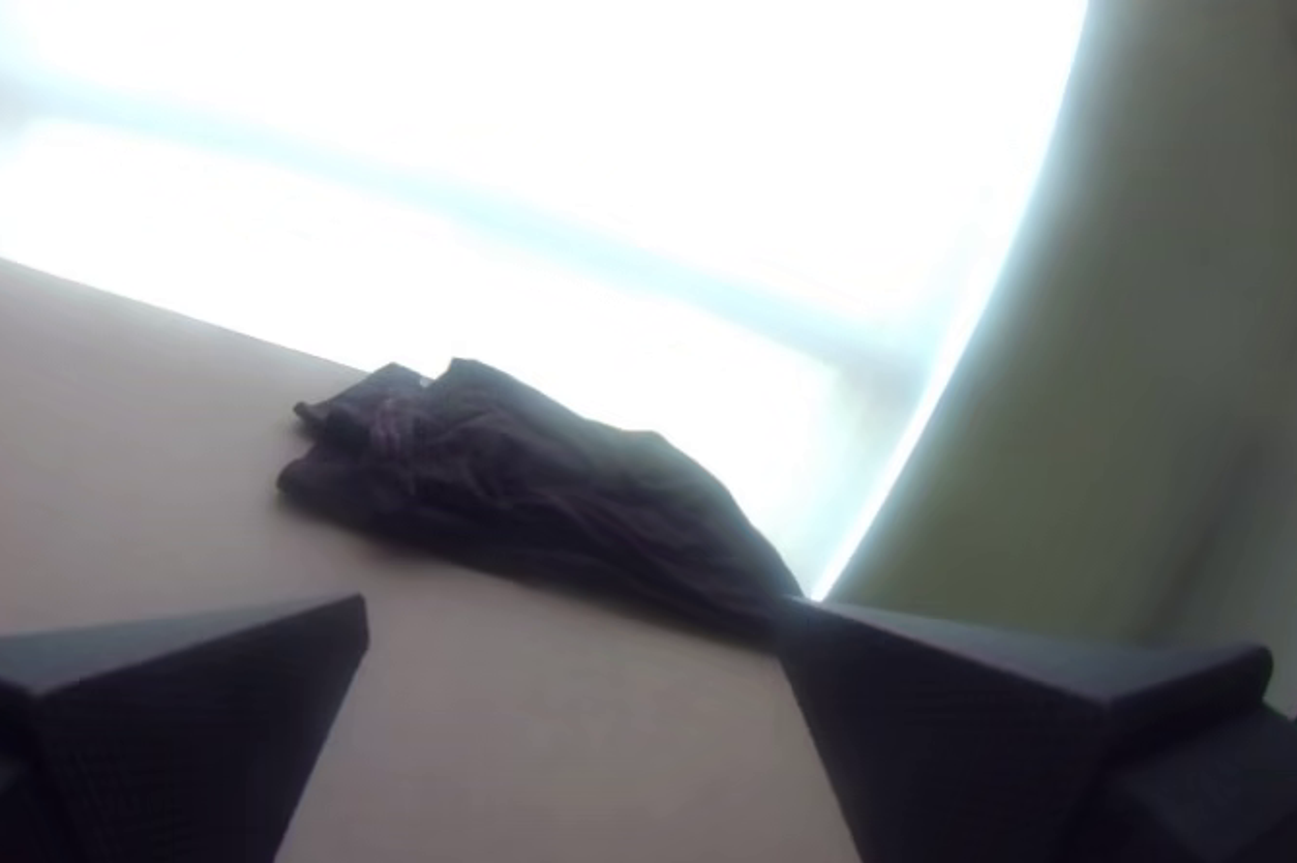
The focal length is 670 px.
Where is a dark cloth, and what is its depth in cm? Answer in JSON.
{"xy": [546, 482], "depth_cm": 41.0}
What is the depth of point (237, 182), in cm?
57.1
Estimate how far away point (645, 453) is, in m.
0.51
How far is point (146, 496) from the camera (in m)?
0.28
